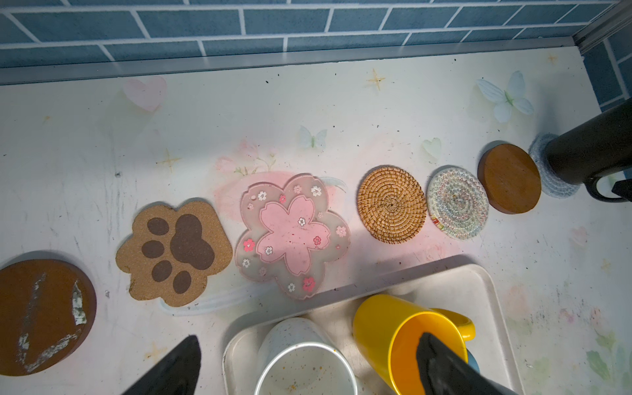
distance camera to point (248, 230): 28.9 cm.
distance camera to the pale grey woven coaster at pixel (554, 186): 38.1 cm.
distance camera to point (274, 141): 31.3 cm.
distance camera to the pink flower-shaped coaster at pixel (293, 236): 29.8 cm.
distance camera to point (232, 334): 26.9 cm.
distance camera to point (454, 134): 36.6 cm.
